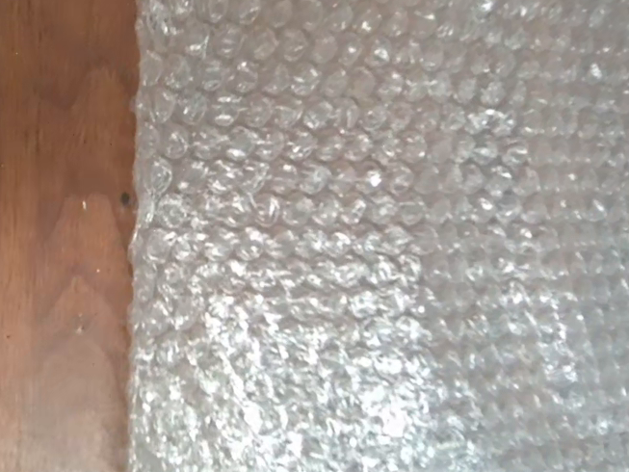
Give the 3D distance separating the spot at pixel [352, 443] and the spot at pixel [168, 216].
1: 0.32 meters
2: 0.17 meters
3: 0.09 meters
3
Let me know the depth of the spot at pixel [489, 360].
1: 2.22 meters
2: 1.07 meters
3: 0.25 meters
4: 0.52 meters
3
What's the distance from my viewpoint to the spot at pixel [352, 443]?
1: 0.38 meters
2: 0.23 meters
2
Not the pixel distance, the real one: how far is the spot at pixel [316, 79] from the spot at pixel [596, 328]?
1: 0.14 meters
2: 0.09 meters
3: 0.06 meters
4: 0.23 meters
1
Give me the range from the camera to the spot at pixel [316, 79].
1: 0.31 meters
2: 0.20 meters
2
